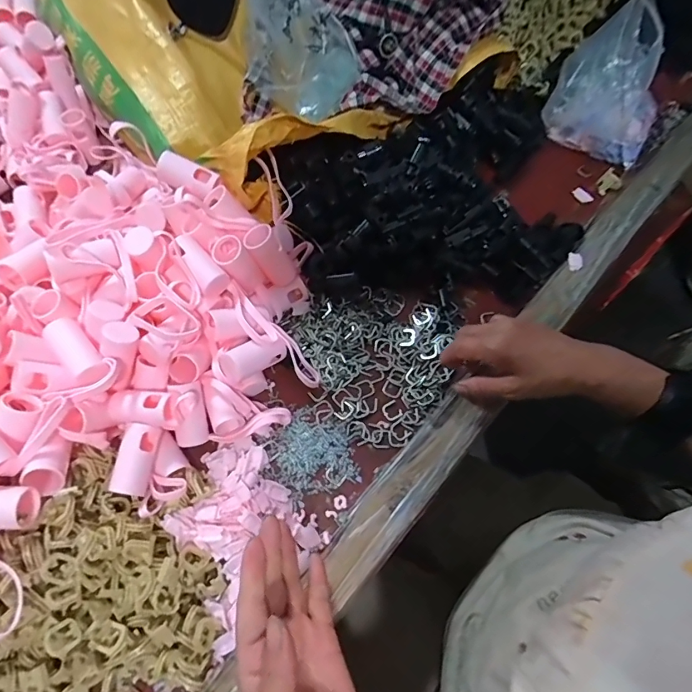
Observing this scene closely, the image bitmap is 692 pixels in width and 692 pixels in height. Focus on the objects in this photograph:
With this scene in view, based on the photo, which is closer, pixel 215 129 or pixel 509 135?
pixel 215 129

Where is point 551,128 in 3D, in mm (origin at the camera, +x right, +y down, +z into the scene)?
(265, -281, 614)

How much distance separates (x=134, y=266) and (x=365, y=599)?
0.43m

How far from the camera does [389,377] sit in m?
0.47

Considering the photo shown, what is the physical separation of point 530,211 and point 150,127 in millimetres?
492

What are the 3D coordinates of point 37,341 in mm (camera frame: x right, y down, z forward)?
(-277, -3, 378)

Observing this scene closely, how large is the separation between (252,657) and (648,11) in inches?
28.60

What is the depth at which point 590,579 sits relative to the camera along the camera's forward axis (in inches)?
10.34

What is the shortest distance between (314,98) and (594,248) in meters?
0.36

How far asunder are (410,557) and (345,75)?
1.899 ft

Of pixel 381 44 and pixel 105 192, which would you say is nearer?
pixel 105 192

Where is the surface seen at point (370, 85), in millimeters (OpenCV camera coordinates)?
(27, -321, 572)

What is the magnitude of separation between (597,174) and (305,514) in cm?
55.8

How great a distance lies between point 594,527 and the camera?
1.361 feet

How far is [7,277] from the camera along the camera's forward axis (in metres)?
0.43

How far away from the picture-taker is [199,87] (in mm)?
499

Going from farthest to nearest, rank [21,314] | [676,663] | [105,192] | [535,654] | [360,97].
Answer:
[360,97], [105,192], [21,314], [535,654], [676,663]

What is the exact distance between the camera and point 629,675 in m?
0.21

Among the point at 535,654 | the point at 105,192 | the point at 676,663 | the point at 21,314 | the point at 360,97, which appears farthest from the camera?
the point at 360,97

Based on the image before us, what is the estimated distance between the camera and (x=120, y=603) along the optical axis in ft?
1.12

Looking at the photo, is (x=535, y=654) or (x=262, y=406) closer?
(x=535, y=654)

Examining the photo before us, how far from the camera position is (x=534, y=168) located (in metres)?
0.61

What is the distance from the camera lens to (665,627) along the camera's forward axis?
218 millimetres
